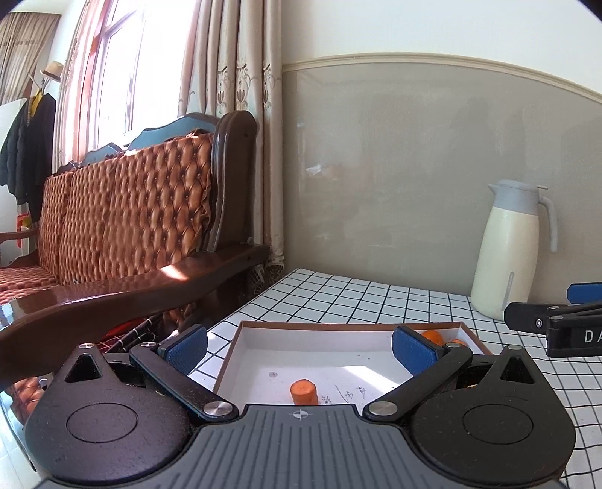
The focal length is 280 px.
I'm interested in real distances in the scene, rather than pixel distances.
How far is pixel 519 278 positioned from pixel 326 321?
38.5cm

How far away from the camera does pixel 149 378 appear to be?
0.073 metres

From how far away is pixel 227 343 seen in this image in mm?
399

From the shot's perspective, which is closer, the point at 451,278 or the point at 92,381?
the point at 92,381

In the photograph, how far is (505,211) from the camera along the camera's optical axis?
421mm

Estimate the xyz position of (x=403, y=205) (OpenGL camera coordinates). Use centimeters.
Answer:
(24.0, 12.7, -61.7)

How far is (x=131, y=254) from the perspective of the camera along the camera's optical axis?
0.690 meters

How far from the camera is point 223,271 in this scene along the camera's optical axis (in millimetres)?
540

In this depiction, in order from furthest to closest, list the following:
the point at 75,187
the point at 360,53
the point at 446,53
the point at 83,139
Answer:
1. the point at 83,139
2. the point at 75,187
3. the point at 360,53
4. the point at 446,53

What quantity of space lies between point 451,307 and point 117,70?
2.048 metres

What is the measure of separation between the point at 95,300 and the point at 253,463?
13.94 inches

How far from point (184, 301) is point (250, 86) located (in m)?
0.557

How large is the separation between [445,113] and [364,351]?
0.542 meters

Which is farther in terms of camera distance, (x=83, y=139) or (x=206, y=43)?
(x=83, y=139)

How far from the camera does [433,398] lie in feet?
0.201

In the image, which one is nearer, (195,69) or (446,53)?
(446,53)

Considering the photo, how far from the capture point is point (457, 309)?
0.512 meters

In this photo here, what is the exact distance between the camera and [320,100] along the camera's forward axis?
631 mm

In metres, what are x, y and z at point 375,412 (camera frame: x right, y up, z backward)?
(0.018, -0.037, -0.060)

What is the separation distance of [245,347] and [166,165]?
0.536 meters

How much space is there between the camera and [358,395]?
0.299 m

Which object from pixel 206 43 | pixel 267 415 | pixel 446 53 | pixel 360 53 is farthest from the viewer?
pixel 206 43

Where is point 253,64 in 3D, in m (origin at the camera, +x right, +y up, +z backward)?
(-0.126, 0.518, -0.604)
